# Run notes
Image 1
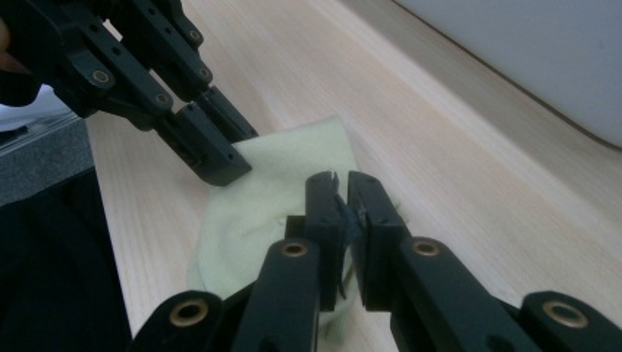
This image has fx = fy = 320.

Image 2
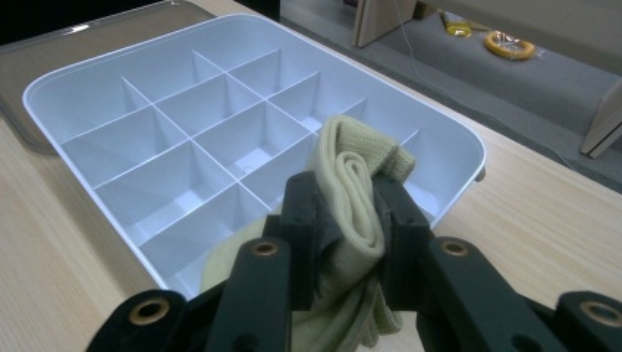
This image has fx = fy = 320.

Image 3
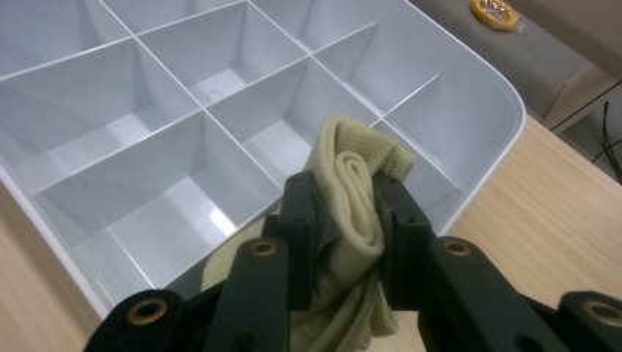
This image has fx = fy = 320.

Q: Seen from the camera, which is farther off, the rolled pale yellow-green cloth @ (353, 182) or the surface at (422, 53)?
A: surface at (422, 53)
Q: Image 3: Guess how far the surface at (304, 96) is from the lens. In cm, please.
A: 22.1
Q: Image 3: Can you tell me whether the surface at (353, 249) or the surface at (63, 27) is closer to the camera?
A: surface at (353, 249)
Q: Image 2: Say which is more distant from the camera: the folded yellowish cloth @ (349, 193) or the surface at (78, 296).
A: surface at (78, 296)
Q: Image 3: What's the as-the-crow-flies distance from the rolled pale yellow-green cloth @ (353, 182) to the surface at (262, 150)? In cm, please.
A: 13.9
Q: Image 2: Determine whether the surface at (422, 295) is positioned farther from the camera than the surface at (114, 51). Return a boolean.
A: False
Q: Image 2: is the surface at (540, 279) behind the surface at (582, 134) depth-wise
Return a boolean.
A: False
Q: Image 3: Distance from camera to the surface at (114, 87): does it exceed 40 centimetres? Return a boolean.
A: False
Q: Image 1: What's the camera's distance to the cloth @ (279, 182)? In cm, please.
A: 15.1
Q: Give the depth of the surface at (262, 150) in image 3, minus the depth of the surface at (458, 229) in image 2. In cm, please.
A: -6.4
